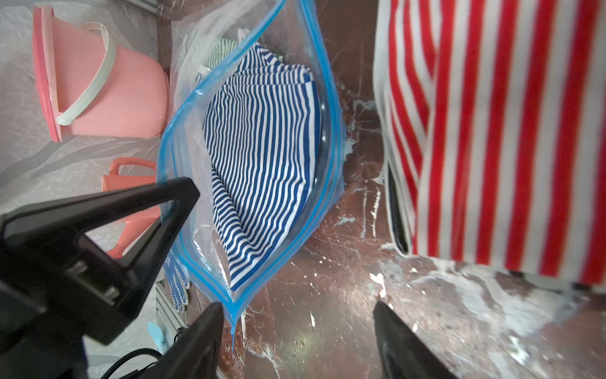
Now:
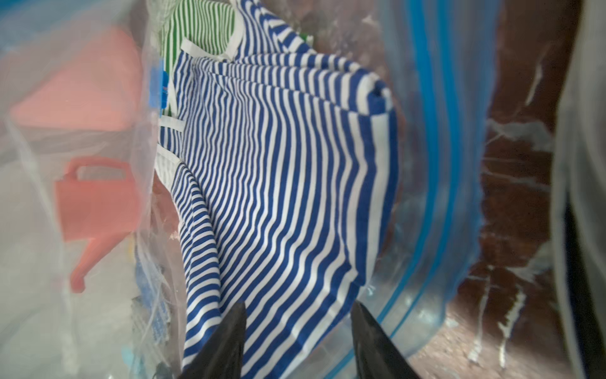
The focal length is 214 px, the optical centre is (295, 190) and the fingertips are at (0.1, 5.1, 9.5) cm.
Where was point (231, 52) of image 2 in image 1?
[233, 69]
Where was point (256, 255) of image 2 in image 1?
[255, 197]
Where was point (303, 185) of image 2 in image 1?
[278, 142]
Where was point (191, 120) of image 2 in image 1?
[205, 120]
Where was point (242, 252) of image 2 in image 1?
[246, 198]
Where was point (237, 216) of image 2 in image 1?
[239, 177]
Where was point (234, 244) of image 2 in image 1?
[240, 195]
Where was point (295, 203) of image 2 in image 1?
[273, 155]
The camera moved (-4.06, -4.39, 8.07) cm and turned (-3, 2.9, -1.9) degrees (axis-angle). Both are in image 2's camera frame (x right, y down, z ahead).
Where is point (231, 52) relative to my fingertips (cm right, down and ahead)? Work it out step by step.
Match in image 1: (233, 69)
Lens distortion: small
Without the rotation = (233, 69) rotated by (3, -2.9, 1.9) degrees = (223, 49)
Shift in x = 223 − 231 = -8 px, too small to triangulate
Estimated depth ≈ 18.4 cm
Right of the camera ≈ -5.6 cm
Down from the camera ≈ -11.1 cm
From the fingertips = (right, down, depth) − fingertips = (-5.6, -11.1, 18.4) − (0.1, 5.1, 9.5) = (-5.7, -16.2, 8.9) cm
If I closed now, would that point be between the fingertips? no
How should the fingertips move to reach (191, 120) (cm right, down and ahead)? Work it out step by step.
Match in image 1: (205, 120)
Lens distortion: small, but non-square pixels can throw off triangulation
Estimated depth ≈ 23.5 cm
Right of the camera ≈ -11.5 cm
Down from the camera ≈ -7.2 cm
From the fingertips = (right, down, depth) − fingertips = (-11.5, -7.2, 23.5) − (0.1, 5.1, 9.5) = (-11.6, -12.3, 14.0) cm
If I closed now, would that point be between the fingertips? no
